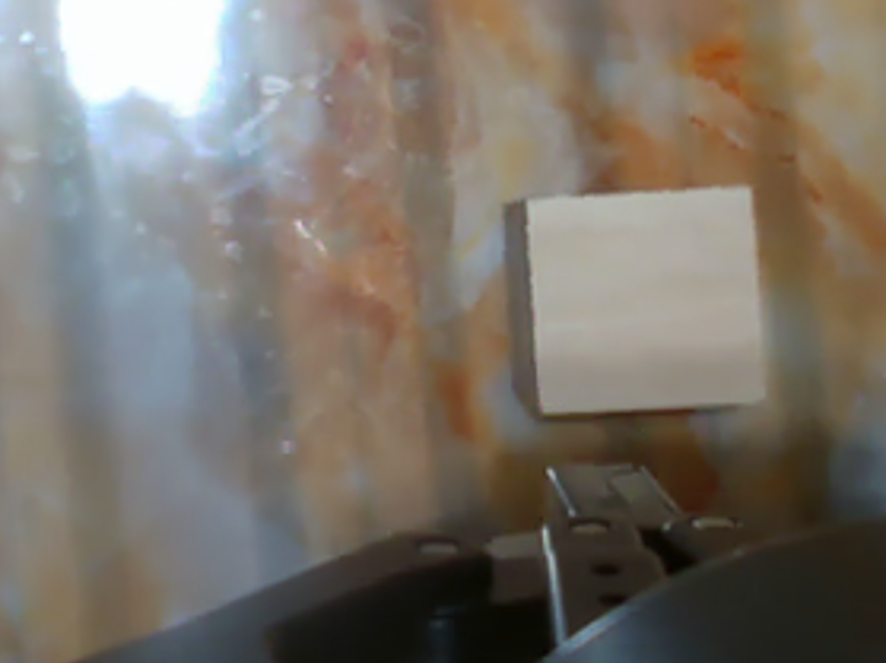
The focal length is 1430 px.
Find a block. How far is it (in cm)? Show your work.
Location: (633, 261)
Edges: (629, 196), (642, 411)
Size in the image = sqrt((642 - 629)^2 + (411 - 196)^2) = 215 px
Physical size: about 4.8 cm
Distance from the camera = focal length * physical size / size in the image = 1430 * 4.8 / 215 = 31.9 cm
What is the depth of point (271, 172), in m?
0.364
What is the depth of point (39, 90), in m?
0.363
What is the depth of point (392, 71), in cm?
36.6
